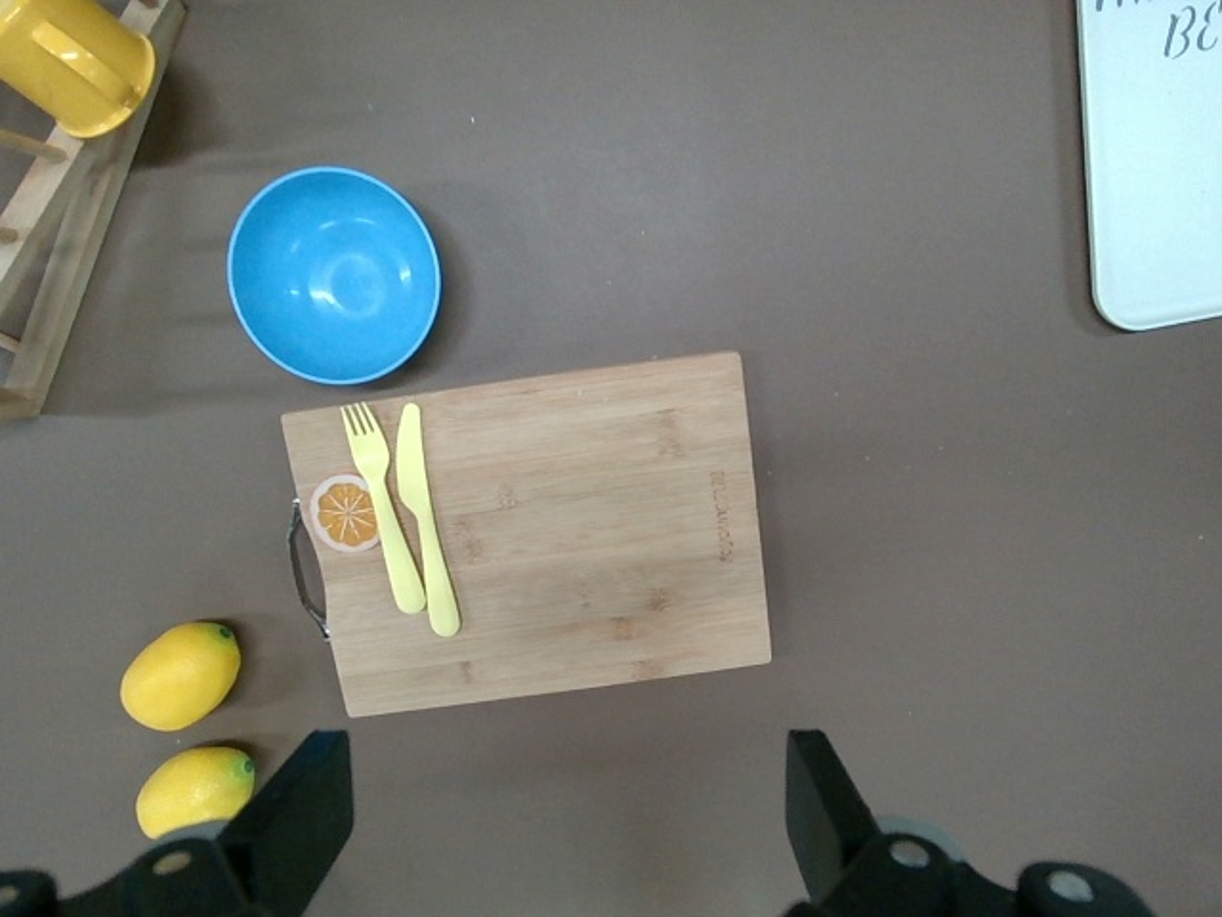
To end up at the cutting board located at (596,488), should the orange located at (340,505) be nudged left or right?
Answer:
right
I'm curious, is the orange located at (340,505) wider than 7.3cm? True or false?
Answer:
false
